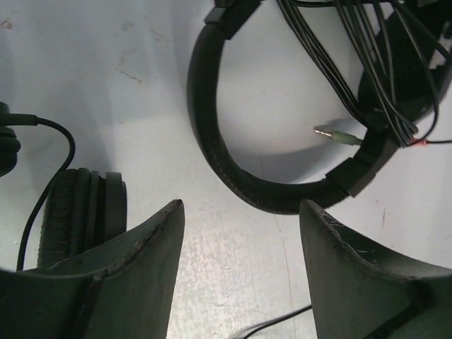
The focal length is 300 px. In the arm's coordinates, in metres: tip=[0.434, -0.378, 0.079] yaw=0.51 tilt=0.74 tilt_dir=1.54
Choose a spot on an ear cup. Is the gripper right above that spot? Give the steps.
Ear cup: pixel (67, 205)
Spot straight below the gripper: (201, 172)
Gap right in the picture: about -0.075 m
Gap up in the picture: about 0.008 m (as if seen from straight overhead; perspective puts the point's pixel below the landing spot)
Picture right, in the arm's axes = (cos(yaw), sin(yaw)) = (cos(0.51), sin(0.51)) = (0.873, 0.488)
Picture up, in the arm's axes = (-sin(yaw), cos(yaw)) = (-0.488, 0.873)
Move = gap right * picture right + gap up * picture up = -0.075 * (0.873, 0.488) + 0.008 * (-0.488, 0.873) = (-0.069, -0.030) m
New position = tip + move = (0.434, -0.378) + (-0.069, -0.030) = (0.365, -0.408) m
Length of the move = sqrt((-0.069)^2 + (-0.030)^2) = 0.075 m
Lined up (within 0.02 m)? 0.075 >= 0.02, so no
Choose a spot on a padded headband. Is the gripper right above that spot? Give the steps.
Padded headband: pixel (272, 197)
Spot straight below the gripper: (201, 172)
Gap right in the picture: about 0.038 m
Gap up in the picture: about -0.014 m
Picture right, in the arm's axes = (cos(yaw), sin(yaw)) = (cos(0.51), sin(0.51)) = (0.873, 0.488)
Picture up, in the arm's axes = (-sin(yaw), cos(yaw)) = (-0.488, 0.873)
Move = gap right * picture right + gap up * picture up = 0.038 * (0.873, 0.488) + (-0.014) * (-0.488, 0.873) = (0.040, 0.006) m
New position = tip + move = (0.434, -0.378) + (0.040, 0.006) = (0.474, -0.372) m
Length of the move = sqrt(0.040^2 + 0.006^2) = 0.040 m
Lined up (within 0.02 m)? 0.040 >= 0.02, so no
